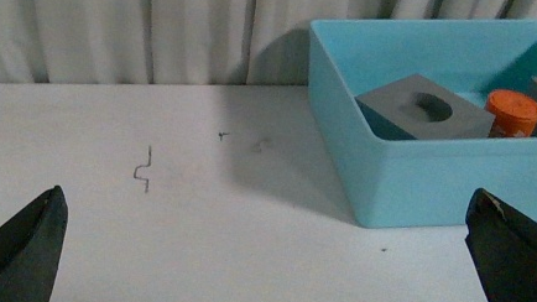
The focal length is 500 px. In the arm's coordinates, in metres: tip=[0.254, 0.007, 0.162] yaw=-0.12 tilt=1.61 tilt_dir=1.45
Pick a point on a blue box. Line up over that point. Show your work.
Blue box: at (400, 182)
Spot straight below the gripper: below the picture
Error right in the picture: about 0.154 m
Error up in the picture: about 0.239 m
Picture right, in the arm's axes = (cos(yaw), sin(yaw)) = (cos(-0.12), sin(-0.12)) = (0.993, -0.120)
Picture up, in the arm's axes = (-sin(yaw), cos(yaw)) = (0.120, 0.993)
Move = error right * picture right + error up * picture up = 0.154 * (0.993, -0.120) + 0.239 * (0.120, 0.993) = (0.182, 0.219) m
New position = tip + move = (0.254, 0.007) + (0.182, 0.219) = (0.436, 0.226) m
Length of the move = sqrt(0.182^2 + 0.219^2) = 0.285 m
Lined up to begin with (within 0.02 m)? 0.285 >= 0.02, so no
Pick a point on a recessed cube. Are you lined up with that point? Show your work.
Recessed cube: at (411, 108)
Spot straight below the gripper: below the picture
Error right in the picture: about 0.193 m
Error up in the picture: about 0.330 m
Picture right, in the arm's axes = (cos(yaw), sin(yaw)) = (cos(-0.12), sin(-0.12)) = (0.993, -0.120)
Picture up, in the arm's axes = (-sin(yaw), cos(yaw)) = (0.120, 0.993)
Move = error right * picture right + error up * picture up = 0.193 * (0.993, -0.120) + 0.330 * (0.120, 0.993) = (0.231, 0.305) m
New position = tip + move = (0.254, 0.007) + (0.231, 0.305) = (0.485, 0.312) m
Length of the move = sqrt(0.231^2 + 0.305^2) = 0.383 m
Lined up (within 0.02 m)? 0.383 >= 0.02, so no
